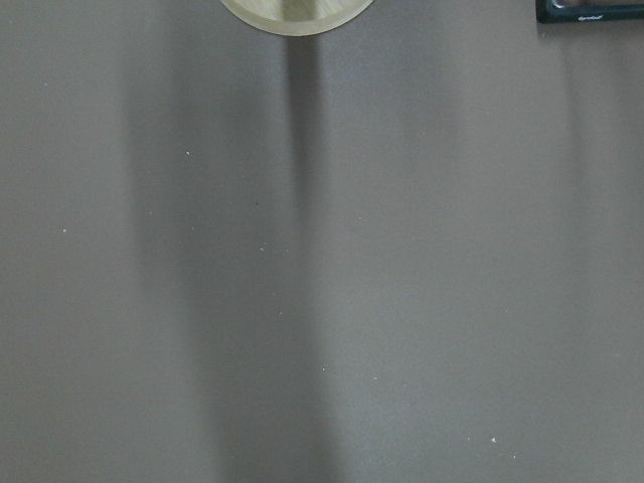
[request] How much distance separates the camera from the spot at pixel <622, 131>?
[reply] ~0.332 metres
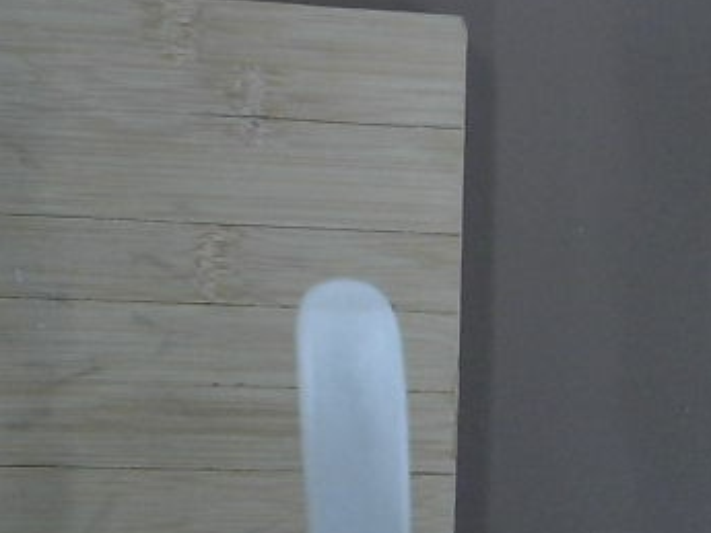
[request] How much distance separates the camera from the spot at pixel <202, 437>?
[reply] ~0.265 metres
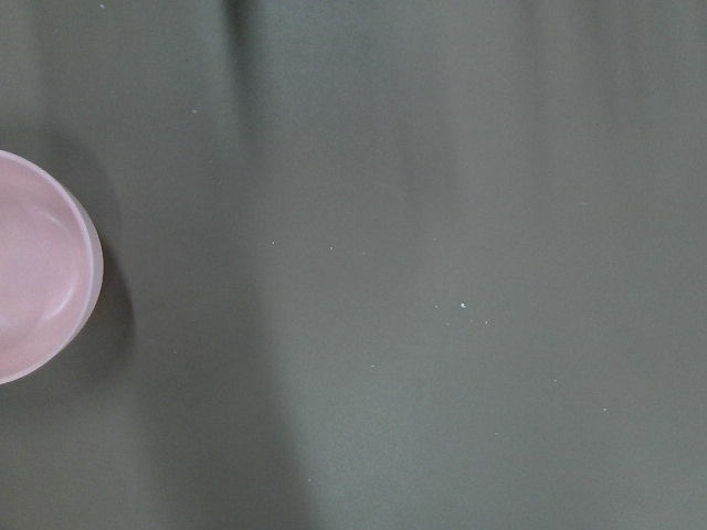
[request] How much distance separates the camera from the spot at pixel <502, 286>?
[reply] ~0.349 metres
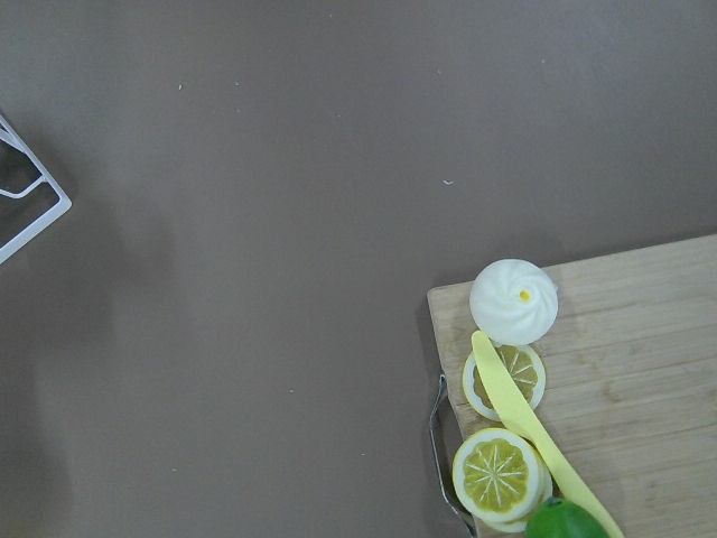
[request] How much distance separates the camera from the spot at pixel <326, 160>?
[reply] ~0.416 metres
